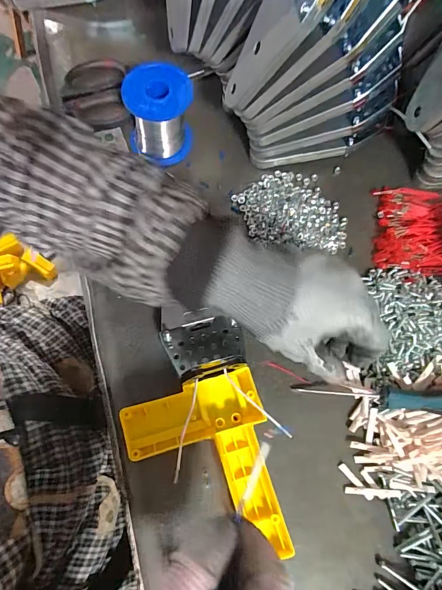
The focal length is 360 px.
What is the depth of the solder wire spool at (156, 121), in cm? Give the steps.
Opposite edges: (162, 62), (162, 166)
Physical span: about 10.5 cm
Span in pixels = 166 - 62 = 104 px
Depth = focal length * physical span / span in pixels = 360 * 10.5 / 104 = 36.3 cm
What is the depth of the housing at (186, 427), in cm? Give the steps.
Opposite edges: (243, 365), (284, 560)
Physical span: about 16.5 cm
Span in pixels = sqrt((284 - 243)^2 + (560 - 365)^2) = 199 px
Depth = focal length * physical span / span in pixels = 360 * 16.5 / 199 = 29.8 cm
